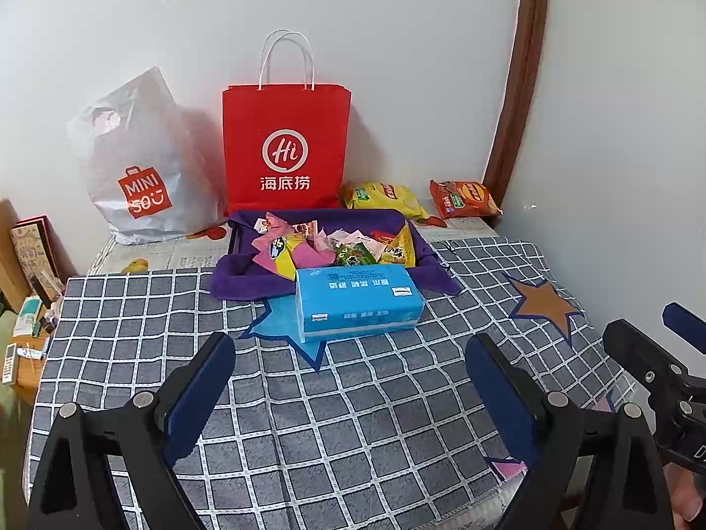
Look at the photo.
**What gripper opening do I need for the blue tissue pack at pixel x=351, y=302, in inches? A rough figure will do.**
I'd put it at 4 in.

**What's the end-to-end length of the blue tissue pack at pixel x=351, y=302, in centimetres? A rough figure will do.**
Probably 16 cm.

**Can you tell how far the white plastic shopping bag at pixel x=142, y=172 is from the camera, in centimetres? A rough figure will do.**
I'd say 42 cm.

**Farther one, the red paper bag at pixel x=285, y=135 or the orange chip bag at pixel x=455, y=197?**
The orange chip bag is the more distant one.

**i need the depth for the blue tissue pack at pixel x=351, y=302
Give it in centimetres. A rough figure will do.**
Somewhere near 36 cm.

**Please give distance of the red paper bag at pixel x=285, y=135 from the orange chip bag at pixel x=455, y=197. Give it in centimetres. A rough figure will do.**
Around 45 cm.

